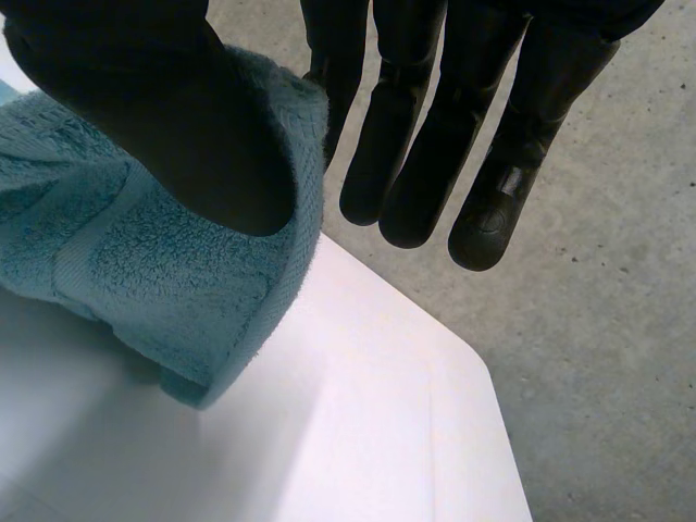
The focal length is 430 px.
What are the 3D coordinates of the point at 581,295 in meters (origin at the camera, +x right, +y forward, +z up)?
(0.366, 0.657, -0.058)

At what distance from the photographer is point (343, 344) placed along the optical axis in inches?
17.11

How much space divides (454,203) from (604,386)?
0.392 metres

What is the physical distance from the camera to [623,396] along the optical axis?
692 millimetres

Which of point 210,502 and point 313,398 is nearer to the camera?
point 210,502

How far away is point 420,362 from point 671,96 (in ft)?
1.581

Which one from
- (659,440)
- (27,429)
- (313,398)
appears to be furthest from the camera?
(659,440)

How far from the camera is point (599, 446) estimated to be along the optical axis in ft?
2.378

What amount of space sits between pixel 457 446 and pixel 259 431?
23.5cm

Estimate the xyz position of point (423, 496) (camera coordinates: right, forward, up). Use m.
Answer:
(0.061, 0.328, -0.184)

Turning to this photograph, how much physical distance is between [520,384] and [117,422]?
659 millimetres

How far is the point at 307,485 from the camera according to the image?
0.262 metres

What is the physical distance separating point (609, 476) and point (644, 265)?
1.266ft

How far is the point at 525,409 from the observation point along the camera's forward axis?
727mm

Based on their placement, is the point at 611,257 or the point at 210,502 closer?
the point at 210,502

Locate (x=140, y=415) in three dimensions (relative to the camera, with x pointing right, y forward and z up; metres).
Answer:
(-0.109, 0.227, -0.085)

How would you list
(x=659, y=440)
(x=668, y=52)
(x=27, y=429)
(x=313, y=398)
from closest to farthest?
(x=27, y=429), (x=313, y=398), (x=668, y=52), (x=659, y=440)

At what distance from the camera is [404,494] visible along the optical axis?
1.028 feet

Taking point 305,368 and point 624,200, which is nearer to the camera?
point 305,368

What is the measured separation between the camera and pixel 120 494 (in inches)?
7.48

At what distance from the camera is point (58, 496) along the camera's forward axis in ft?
0.570

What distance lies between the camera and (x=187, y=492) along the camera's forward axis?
211 millimetres

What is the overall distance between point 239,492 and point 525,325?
574 millimetres
